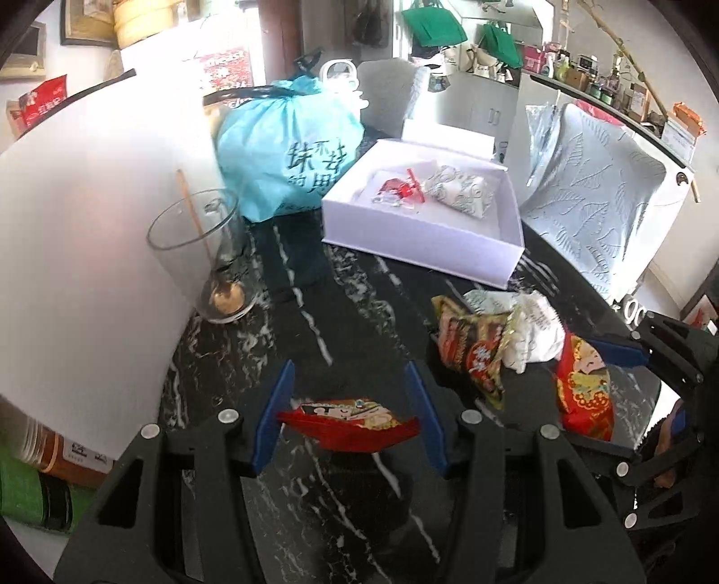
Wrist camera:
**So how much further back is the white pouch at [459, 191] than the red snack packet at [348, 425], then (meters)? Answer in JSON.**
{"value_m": 0.263}

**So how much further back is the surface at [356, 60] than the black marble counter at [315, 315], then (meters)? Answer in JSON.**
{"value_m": 1.777}

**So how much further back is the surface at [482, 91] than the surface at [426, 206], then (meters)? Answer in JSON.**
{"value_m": 1.281}

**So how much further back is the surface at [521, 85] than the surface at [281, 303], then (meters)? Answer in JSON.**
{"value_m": 0.824}

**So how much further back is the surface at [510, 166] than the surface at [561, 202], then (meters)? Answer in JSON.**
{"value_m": 0.824}

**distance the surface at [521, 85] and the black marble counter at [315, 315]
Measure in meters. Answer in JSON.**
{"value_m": 1.869}

